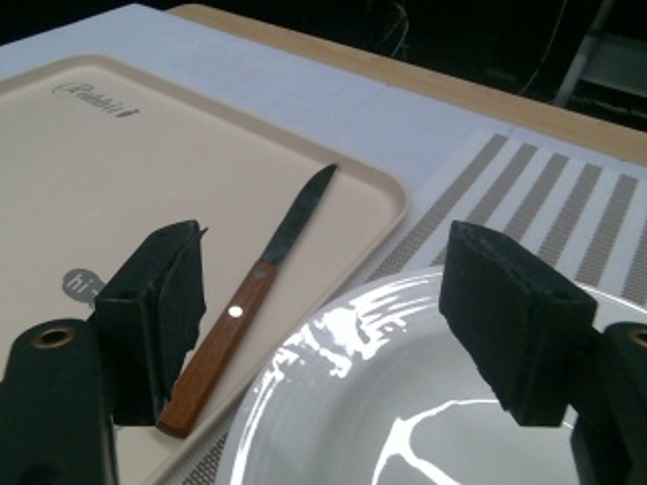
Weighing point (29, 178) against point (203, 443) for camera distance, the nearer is point (203, 443).
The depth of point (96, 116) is 35.8 centimetres.
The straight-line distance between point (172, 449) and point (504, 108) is 40.0 centimetres.
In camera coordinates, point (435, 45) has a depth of 171.0 centimetres.
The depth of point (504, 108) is 42.5 centimetres.
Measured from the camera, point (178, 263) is 8.0 centimetres away.
